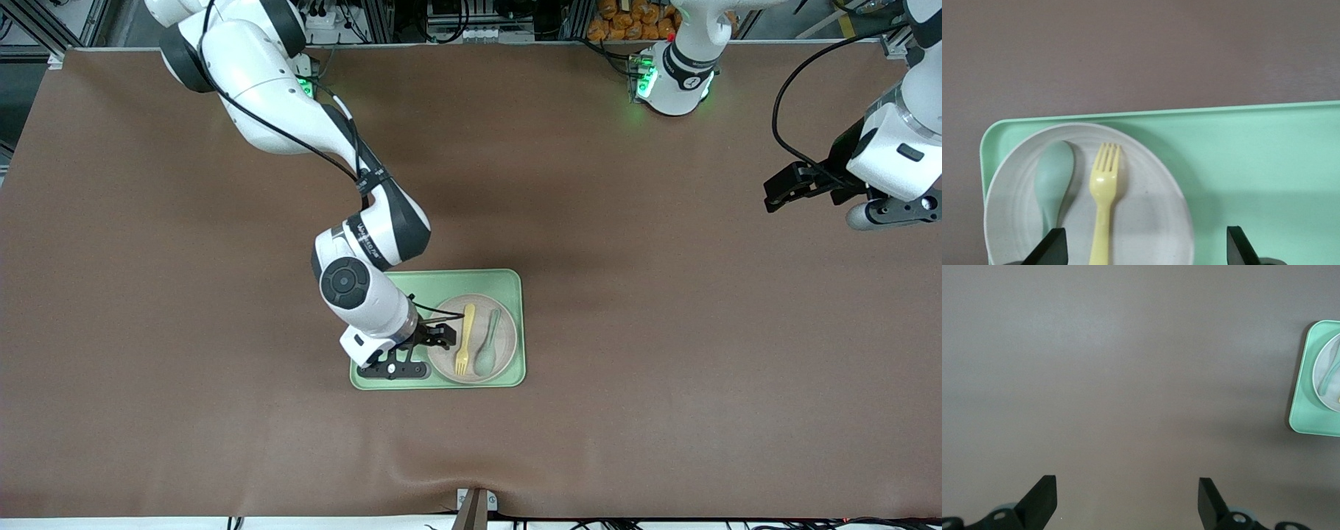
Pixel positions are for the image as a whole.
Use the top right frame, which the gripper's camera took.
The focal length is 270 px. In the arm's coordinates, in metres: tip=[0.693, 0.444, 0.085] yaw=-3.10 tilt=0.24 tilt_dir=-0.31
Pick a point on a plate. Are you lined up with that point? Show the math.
Plate: at (1149, 229)
Where the gripper would land: (1170, 200)
Offset right in the image ~ -0.021 m
Offset up in the image ~ -0.029 m
Image right, in the arm's axes = (cos(yaw), sin(yaw)) = (cos(-3.10), sin(-3.10)) = (-0.999, -0.042)
Image up, in the arm's axes = (-sin(yaw), cos(yaw)) = (0.042, -0.999)
Move = offset right * image right + offset up * image up = -0.021 * (-0.999, -0.042) + (-0.029) * (0.042, -0.999) = (0.020, 0.030) m
New position = tip + move = (0.693, 0.444) + (0.020, 0.030) = (0.713, 0.474) m
Distance to move = sqrt(0.020**2 + 0.030**2) = 0.036 m
Lined up (within 0.02 m)? 0.036 >= 0.02, so no
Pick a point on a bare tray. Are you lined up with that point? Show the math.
Bare tray: at (1290, 188)
Where the gripper would land: (1170, 200)
Offset right in the image ~ 0.098 m
Offset up in the image ~ 0.010 m
Image right, in the arm's axes = (cos(yaw), sin(yaw)) = (cos(-3.10), sin(-3.10)) = (-0.999, -0.042)
Image up, in the arm's axes = (-sin(yaw), cos(yaw)) = (0.042, -0.999)
Move = offset right * image right + offset up * image up = 0.098 * (-0.999, -0.042) + 0.010 * (0.042, -0.999) = (-0.097, -0.014) m
New position = tip + move = (0.693, 0.444) + (-0.097, -0.014) = (0.596, 0.430) m
Distance to move = sqrt((-0.097)**2 + (-0.014)**2) = 0.098 m
Lined up (within 0.02 m)? 0.098 >= 0.02, so no
